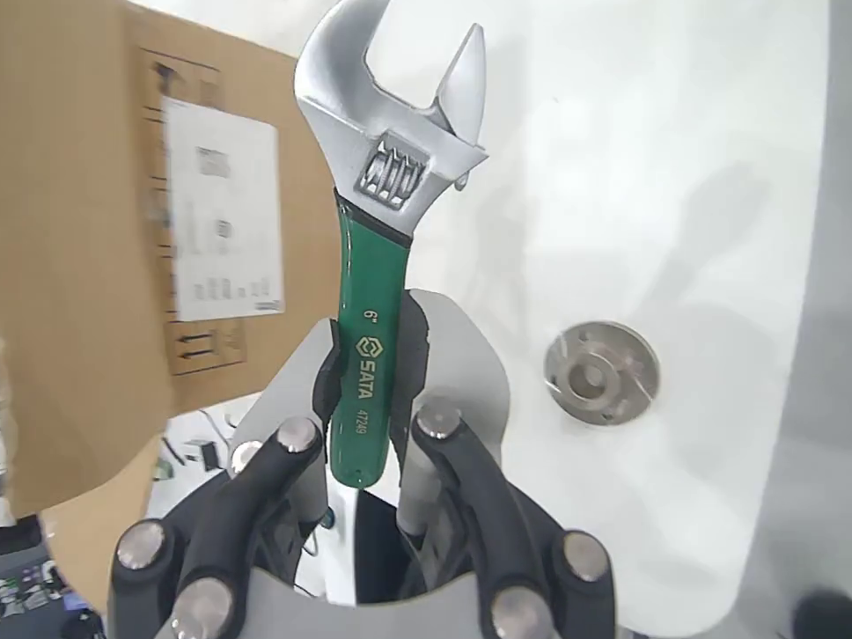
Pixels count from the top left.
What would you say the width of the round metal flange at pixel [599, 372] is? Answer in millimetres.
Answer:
about 58 millimetres
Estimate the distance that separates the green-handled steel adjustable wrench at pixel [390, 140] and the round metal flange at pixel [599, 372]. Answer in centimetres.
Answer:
about 16.3 centimetres
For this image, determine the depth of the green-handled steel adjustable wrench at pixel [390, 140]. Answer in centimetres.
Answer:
about 10.4 centimetres
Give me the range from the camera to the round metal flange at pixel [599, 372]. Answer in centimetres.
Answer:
about 20.5 centimetres
